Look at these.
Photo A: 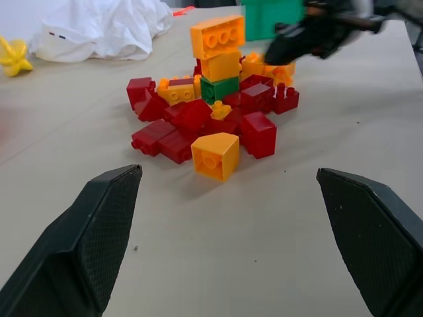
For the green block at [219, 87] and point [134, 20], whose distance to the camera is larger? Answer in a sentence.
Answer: Between point [134, 20] and the green block at [219, 87], the one that lies farther from the camera is point [134, 20].
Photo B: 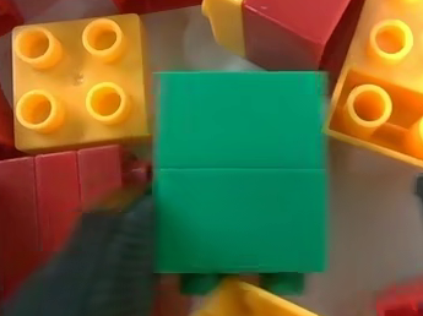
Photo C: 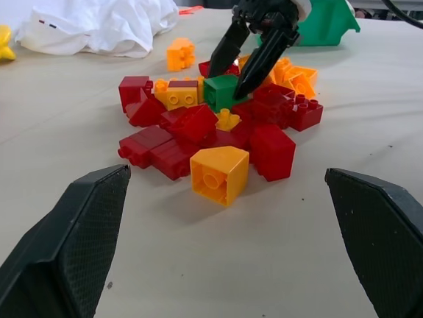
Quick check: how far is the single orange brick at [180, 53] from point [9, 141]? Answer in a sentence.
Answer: The real-world distance between the single orange brick at [180, 53] and point [9, 141] is approximately 0.256 m.
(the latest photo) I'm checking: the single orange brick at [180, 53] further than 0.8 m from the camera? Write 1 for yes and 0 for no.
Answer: 0
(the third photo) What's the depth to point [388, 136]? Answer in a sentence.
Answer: The distance from the camera to point [388, 136] is 0.272 m.
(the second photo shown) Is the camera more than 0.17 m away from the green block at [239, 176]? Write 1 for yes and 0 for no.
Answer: 0
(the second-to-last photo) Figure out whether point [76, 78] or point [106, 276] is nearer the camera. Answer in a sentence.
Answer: Between point [106, 276] and point [76, 78], the one that comes first in depth is point [106, 276].
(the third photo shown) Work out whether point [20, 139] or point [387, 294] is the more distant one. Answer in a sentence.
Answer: In terms of distance to the camera, between point [20, 139] and point [387, 294] the larger belongs to point [20, 139].
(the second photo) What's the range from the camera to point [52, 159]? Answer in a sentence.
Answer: Judging by eye, point [52, 159] is 0.105 m from the camera.
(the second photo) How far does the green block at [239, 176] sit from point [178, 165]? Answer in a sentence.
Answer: From point [178, 165] to the green block at [239, 176] it is 0.012 m.
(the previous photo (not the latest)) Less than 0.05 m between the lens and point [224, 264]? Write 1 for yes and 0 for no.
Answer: 0
